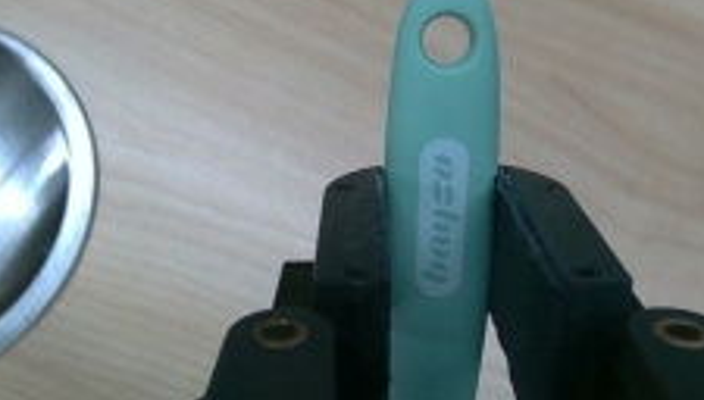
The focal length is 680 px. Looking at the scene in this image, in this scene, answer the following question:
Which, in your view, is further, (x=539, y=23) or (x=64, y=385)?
(x=539, y=23)

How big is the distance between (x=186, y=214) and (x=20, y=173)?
6.5 centimetres

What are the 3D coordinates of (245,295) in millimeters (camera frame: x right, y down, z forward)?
(-39, 35, 253)

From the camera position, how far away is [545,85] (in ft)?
0.89

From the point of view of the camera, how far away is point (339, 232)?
86 millimetres

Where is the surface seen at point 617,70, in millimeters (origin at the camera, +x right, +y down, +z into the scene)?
(109, -53, 271)

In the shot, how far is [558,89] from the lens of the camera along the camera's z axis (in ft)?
0.89

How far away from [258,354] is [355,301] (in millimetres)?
13

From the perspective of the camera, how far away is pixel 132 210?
0.26m

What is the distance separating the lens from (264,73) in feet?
0.90

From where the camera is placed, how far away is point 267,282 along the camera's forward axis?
25.3 cm

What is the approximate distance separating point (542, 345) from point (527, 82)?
0.686 feet

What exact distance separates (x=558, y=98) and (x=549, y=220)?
0.644ft

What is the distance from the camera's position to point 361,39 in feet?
0.91

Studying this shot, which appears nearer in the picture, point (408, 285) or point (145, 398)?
point (408, 285)

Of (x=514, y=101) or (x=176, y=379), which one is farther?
(x=514, y=101)

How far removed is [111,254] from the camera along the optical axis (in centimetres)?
25.7
